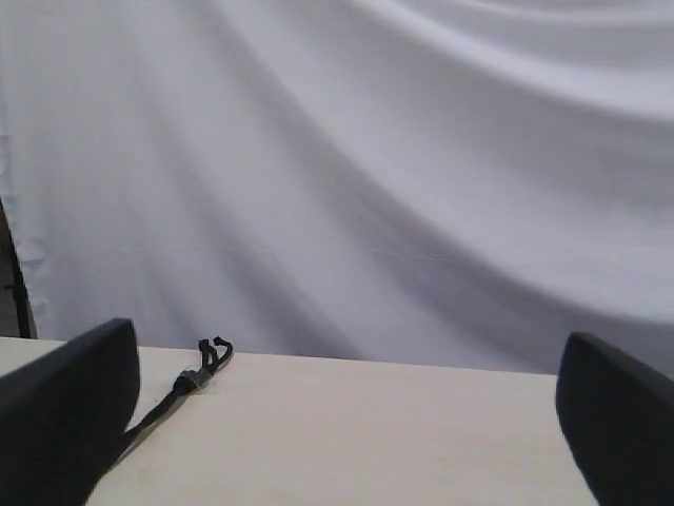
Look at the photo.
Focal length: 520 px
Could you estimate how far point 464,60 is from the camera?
Point 464,60 lies at roughly 90.3 cm from the camera.

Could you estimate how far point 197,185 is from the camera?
Point 197,185 lies at roughly 109.0 cm from the camera.

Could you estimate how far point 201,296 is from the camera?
Point 201,296 lies at roughly 113.7 cm from the camera.

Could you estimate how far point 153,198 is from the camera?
Point 153,198 lies at roughly 112.3 cm from the camera.

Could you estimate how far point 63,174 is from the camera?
Point 63,174 lies at roughly 116.7 cm from the camera.

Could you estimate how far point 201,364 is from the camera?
Point 201,364 lies at roughly 72.5 cm from the camera.

